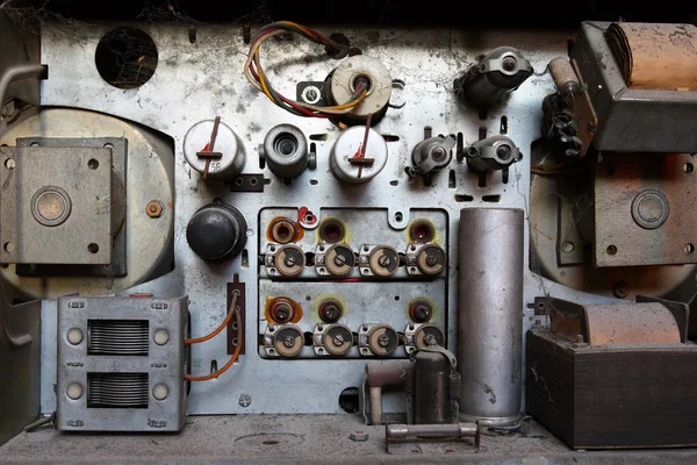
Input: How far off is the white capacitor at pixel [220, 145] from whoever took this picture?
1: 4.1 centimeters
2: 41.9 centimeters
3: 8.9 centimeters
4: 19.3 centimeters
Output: 2: 41.9 centimeters
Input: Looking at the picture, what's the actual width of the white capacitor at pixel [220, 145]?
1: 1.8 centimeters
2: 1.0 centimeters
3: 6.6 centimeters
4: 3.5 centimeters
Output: 4: 3.5 centimeters
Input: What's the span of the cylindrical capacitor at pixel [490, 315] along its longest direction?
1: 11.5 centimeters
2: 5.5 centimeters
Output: 1: 11.5 centimeters
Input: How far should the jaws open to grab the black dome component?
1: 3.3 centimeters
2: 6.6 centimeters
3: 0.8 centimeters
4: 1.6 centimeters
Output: 1: 3.3 centimeters
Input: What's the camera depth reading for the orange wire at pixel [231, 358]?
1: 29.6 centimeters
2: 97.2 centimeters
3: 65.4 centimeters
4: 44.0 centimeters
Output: 4: 44.0 centimeters
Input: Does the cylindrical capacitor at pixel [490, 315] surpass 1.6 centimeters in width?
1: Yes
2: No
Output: 1: Yes
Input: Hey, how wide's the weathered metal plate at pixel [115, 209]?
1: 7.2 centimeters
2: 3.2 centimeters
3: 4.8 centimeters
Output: 1: 7.2 centimeters
